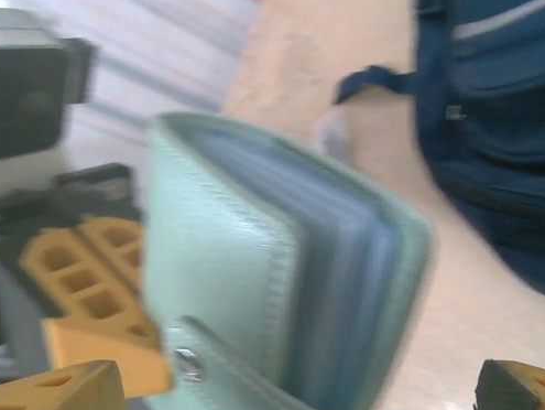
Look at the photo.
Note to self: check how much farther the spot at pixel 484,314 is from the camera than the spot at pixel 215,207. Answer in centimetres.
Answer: 16.0
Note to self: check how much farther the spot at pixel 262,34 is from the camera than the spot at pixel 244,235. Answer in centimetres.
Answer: 59.5
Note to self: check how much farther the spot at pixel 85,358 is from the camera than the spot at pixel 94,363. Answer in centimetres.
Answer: 4.1
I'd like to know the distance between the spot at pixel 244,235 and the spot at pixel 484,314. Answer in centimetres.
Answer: 22.3
